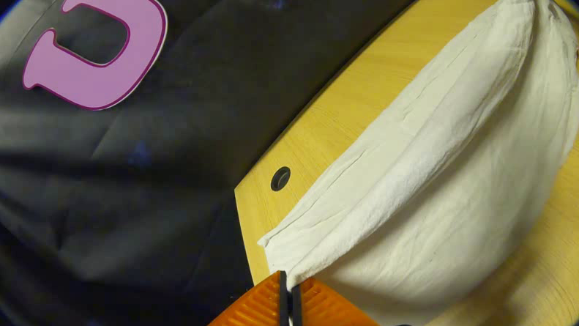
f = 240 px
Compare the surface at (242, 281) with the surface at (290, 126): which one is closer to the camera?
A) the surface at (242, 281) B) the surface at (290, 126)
B)
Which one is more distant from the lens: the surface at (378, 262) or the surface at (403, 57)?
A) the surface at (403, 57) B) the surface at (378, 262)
A)
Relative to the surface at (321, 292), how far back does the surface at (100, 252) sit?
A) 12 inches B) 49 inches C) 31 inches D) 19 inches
A)
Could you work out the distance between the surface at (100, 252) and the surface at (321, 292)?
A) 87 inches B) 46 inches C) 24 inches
C)
